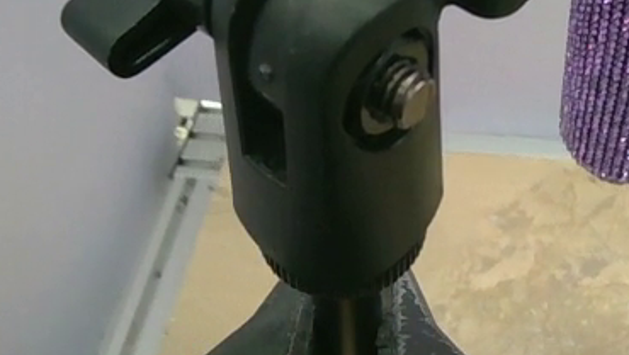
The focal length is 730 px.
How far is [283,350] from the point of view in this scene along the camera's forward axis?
9.8 centimetres

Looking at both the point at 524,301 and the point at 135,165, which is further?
the point at 135,165

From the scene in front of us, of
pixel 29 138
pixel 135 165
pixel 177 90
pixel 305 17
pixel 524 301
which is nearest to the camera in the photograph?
pixel 305 17

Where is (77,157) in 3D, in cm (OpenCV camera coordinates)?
(-14.9, -1.3, 48.3)

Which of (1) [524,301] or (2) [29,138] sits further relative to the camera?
(1) [524,301]

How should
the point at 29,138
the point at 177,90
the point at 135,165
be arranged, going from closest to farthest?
the point at 29,138 < the point at 135,165 < the point at 177,90

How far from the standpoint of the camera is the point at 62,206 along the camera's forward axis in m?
0.469

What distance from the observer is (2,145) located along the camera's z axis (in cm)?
40.7

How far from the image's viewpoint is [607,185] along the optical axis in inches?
20.58

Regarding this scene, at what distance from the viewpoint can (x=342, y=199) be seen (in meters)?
0.089

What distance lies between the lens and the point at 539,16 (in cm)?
49.8

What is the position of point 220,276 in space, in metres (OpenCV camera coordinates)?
(-0.063, 0.067, 0.509)

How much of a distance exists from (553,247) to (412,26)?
44.6 cm

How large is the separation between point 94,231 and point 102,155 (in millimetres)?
52

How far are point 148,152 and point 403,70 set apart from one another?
0.523 meters

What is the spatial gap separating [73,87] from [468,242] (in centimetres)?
27.8

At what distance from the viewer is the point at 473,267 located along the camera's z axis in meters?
0.492

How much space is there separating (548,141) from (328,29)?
51.6cm

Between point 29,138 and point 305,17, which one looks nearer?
point 305,17

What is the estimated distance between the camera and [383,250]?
0.316 feet

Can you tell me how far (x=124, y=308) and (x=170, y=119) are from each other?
0.168 metres

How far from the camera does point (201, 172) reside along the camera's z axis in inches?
23.19

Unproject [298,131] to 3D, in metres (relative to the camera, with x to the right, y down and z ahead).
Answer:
(-0.002, -0.005, 0.082)
